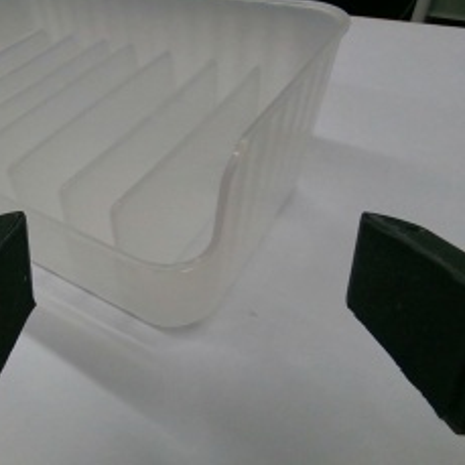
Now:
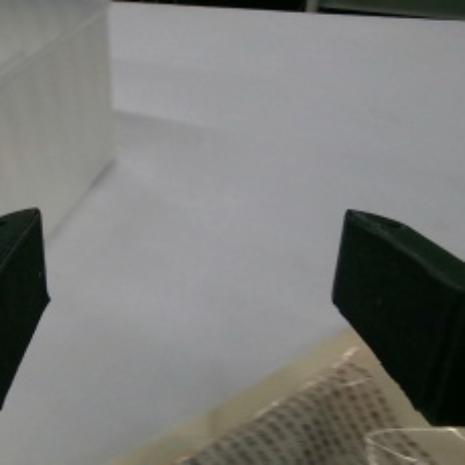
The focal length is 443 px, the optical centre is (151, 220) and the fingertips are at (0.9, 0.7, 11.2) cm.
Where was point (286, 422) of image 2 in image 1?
out of view
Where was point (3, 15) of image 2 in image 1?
[199, 21]
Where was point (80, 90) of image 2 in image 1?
[304, 116]
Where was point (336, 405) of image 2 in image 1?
out of view
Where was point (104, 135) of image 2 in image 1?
[299, 161]
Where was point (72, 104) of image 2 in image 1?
[295, 131]
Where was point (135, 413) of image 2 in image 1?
out of view
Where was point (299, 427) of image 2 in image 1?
out of view
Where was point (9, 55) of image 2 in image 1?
[200, 66]
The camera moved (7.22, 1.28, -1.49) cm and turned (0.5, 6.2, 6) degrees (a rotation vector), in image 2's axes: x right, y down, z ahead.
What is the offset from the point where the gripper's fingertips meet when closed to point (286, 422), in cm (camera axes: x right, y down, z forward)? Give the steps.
Match in image 1: out of view, so can't triangulate
Depth by eye ≈ 14.3 cm
Right of the camera = (x − centre x) × depth / focal length = (286 − 151) × 14.3 / 443 = 4.4 cm
Down from the camera = (y − centre y) × depth / focal length = (422 − 220) × 14.3 / 443 = 6.5 cm
Offset = (right, down, depth) − fingertips = (4.4, 6.5, 14.3) − (0.9, 0.7, 11.2) = (3.5, 5.8, 3.1) cm
Between the fingers? no
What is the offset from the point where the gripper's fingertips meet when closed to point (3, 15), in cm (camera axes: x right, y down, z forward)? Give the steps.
Match in image 1: (199, 21)
Lens distortion: small
With the camera's turn undone = (199, 21) rotated by (-0.5, -6.2, -6) degrees = (130, 25)
Parallax in x = 130 − 3 = 127 px
Pixels from centre = 130 − 151 = -21 px
Depth = (focal length × move right − pixels from centre × move ahead) / parallax = (443 × 7.22 − (-21) × (-1.49)) / 127 = (3198.46 − 31.29) / 127 = 3167.17 / 127 = 24.9 cm
Right of the camera = (x − centre x) × depth / focal length = (3 − 151) × 24.9 / 443 = -8.3 cm
Down from the camera = (y − centre y) × depth / focal length = (15 − 220) × 24.9 / 443 = -11.5 cm
Offset = (right, down, depth) − fingertips = (-8.3, -11.5, 24.9) − (0.9, 0.7, 11.2) = (-9.2, -12.2, 13.7) cm
Between the fingers? no
